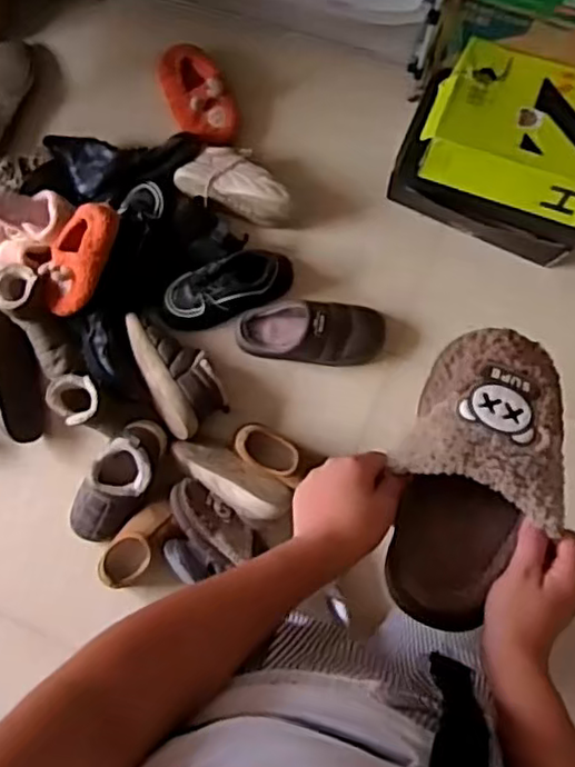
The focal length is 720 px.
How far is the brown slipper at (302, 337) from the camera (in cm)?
142.0
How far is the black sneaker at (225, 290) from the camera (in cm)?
142.7
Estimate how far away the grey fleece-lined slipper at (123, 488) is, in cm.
141.3
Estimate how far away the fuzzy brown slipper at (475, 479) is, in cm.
58.8
